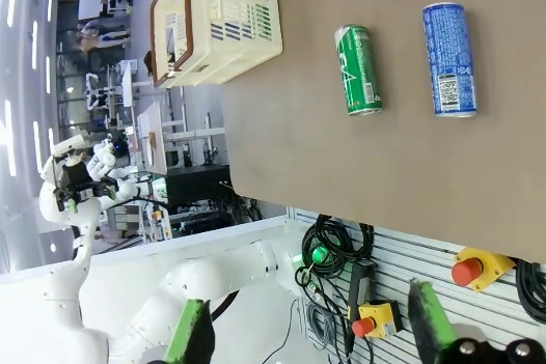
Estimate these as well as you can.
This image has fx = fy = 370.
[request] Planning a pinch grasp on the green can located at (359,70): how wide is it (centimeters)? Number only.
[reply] 5.1
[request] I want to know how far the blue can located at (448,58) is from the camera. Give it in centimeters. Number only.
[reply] 38.9
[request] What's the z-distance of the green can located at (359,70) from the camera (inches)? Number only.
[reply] 20.5
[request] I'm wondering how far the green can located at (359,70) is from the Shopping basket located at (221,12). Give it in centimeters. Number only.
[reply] 34.2
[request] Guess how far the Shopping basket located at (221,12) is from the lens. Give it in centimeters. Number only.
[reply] 66.8
